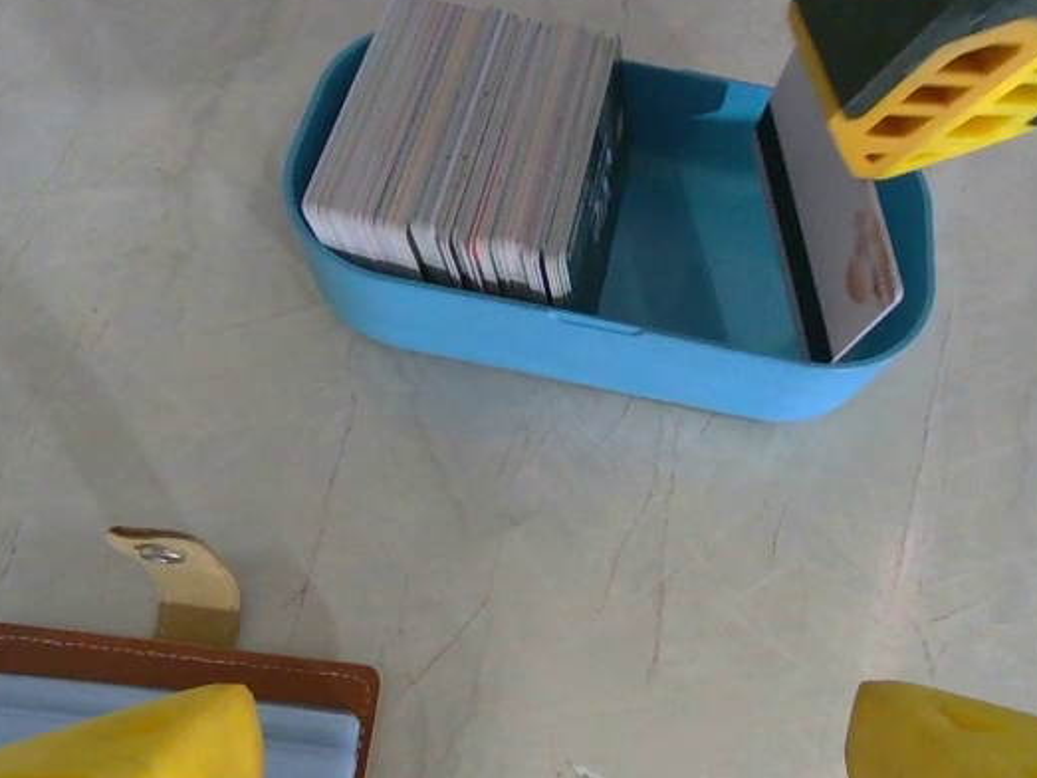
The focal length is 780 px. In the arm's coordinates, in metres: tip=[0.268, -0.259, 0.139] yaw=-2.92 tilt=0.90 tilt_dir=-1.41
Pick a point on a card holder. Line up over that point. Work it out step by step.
Card holder: pixel (320, 747)
Going straight down, the gripper lands at: (514, 770)
Gap right in the picture ≈ -0.048 m
Gap up in the picture ≈ 0.005 m
Picture right, in the arm's axes = (cos(yaw), sin(yaw)) = (cos(-2.92), sin(-2.92)) = (-0.976, -0.220)
Picture up, in the arm's axes = (-sin(yaw), cos(yaw)) = (0.220, -0.976)
Move = gap right · picture right + gap up · picture up = -0.048 · (-0.976, -0.220) + 0.005 · (0.220, -0.976) = (0.048, 0.006) m
New position = tip + move = (0.268, -0.259) + (0.048, 0.006) = (0.316, -0.253) m
Length of the move = √(0.048² + 0.006²) = 0.048 m
Lined up to begin with (within 0.02 m)? 0.048 ≥ 0.02, so no
